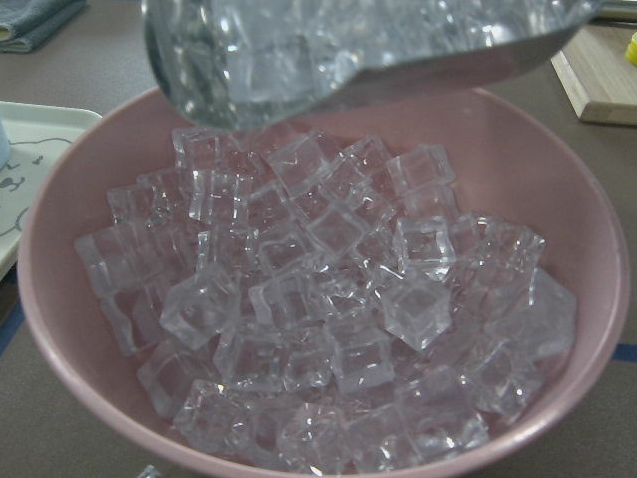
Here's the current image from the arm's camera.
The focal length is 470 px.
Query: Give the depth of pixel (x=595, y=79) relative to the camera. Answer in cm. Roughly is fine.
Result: I'd say 39cm.
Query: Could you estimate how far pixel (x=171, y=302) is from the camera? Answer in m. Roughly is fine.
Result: 0.19m, roughly.
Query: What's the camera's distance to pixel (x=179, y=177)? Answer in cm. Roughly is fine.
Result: Estimated at 22cm.
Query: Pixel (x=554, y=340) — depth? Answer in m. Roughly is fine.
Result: Pixel (x=554, y=340) sits about 0.16m away.
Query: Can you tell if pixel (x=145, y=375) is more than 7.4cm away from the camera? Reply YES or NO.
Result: YES
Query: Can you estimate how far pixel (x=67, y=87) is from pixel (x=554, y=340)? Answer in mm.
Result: 412mm or so.
